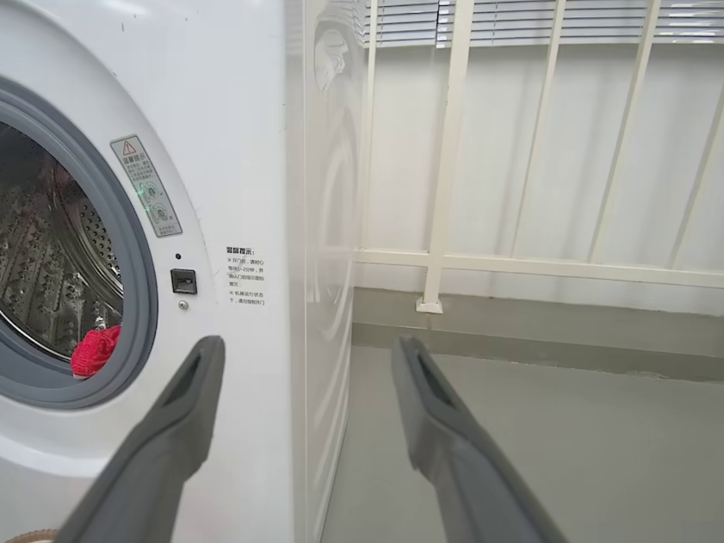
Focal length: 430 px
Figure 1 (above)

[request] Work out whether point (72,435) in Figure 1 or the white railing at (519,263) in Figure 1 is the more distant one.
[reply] the white railing at (519,263) in Figure 1
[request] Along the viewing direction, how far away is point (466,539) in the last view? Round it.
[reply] 7 centimetres
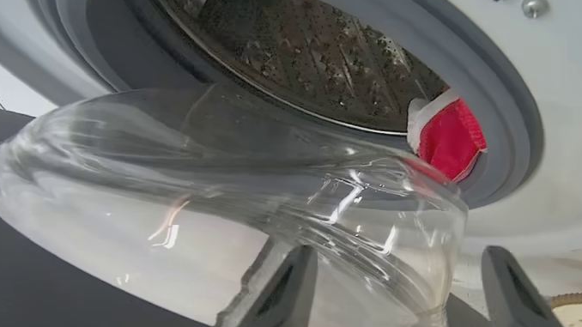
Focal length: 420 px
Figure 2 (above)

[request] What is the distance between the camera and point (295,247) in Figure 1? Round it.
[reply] 33 centimetres
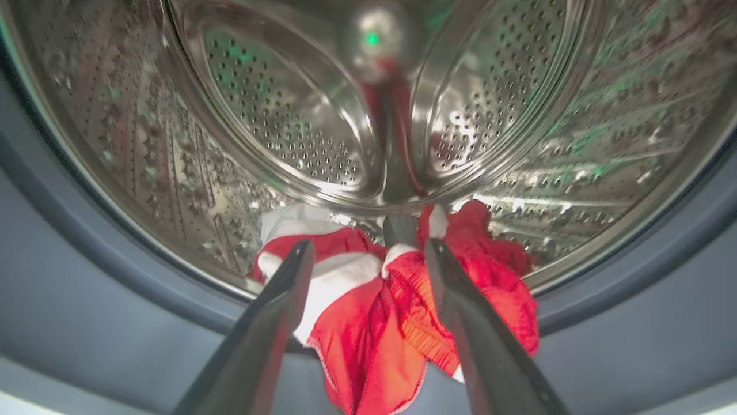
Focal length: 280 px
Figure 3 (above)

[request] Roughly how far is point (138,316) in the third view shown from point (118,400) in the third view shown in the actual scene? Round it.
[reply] 4 centimetres
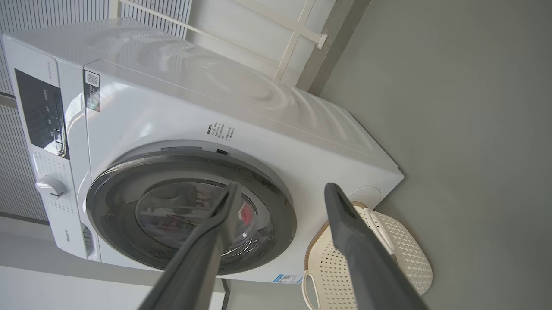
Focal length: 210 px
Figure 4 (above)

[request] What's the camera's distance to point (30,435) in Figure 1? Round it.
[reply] 43 centimetres
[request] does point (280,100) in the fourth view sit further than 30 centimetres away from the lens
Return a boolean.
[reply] true
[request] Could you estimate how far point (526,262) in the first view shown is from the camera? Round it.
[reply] 128 centimetres
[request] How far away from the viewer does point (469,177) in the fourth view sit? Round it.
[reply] 42 centimetres
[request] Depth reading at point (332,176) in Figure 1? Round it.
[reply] 47 centimetres
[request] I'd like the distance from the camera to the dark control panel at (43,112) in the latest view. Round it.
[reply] 35 centimetres
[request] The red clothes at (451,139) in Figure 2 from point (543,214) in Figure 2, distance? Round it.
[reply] 10 centimetres
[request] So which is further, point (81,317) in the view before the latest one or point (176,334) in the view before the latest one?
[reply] point (176,334) in the view before the latest one
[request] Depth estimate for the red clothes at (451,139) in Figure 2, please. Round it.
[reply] 35 centimetres
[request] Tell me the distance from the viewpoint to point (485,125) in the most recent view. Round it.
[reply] 41 centimetres
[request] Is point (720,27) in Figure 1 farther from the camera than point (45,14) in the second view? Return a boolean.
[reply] true
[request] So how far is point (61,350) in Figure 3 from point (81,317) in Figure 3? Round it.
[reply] 2 centimetres
